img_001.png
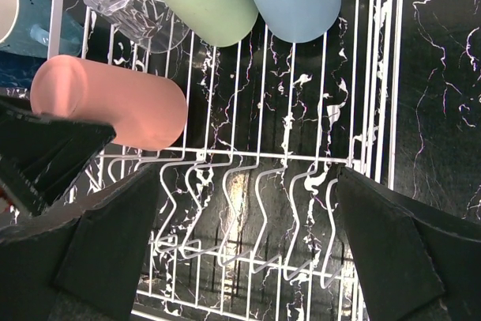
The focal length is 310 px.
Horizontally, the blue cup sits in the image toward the left.
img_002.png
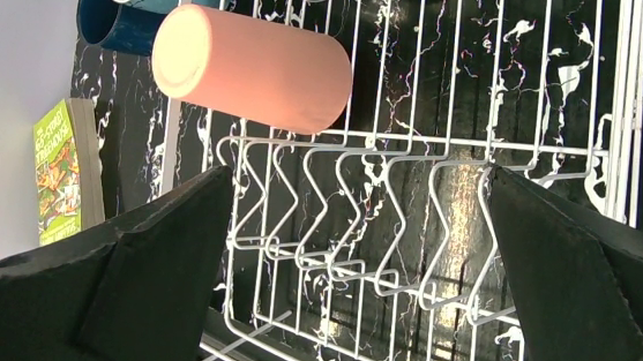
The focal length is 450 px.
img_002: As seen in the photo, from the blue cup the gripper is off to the right.
